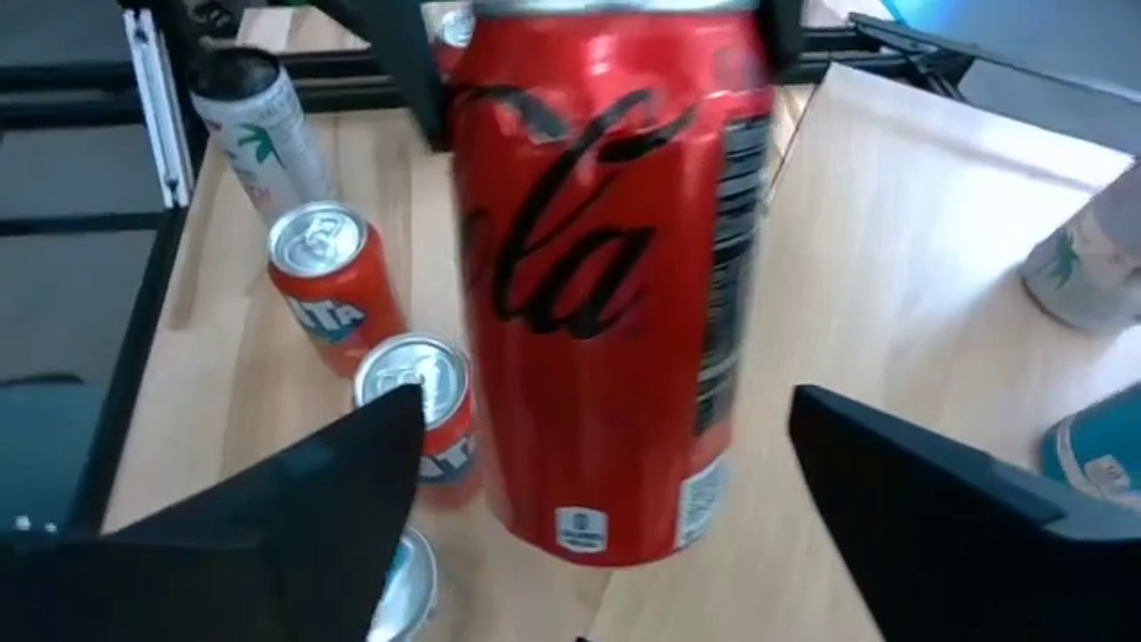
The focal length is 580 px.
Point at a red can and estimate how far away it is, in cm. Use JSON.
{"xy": [612, 106], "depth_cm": 9.0}
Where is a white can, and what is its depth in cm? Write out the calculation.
Pixel: (243, 95)
Edges: (221, 146), (302, 112)
Apparent size = sqrt((302 - 221)^2 + (146 - 112)^2) = 88 px
Actual size ≈ 5.3 cm
Distance from the camera = focal length * actual size / apparent size = 580 * 5.3 / 88 = 34.9 cm
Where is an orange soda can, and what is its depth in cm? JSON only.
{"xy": [414, 357], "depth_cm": 28.7}
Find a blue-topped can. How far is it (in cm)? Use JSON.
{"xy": [1091, 444], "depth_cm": 22.2}
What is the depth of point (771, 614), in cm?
21.0
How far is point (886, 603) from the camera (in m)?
0.081
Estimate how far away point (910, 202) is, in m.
0.328
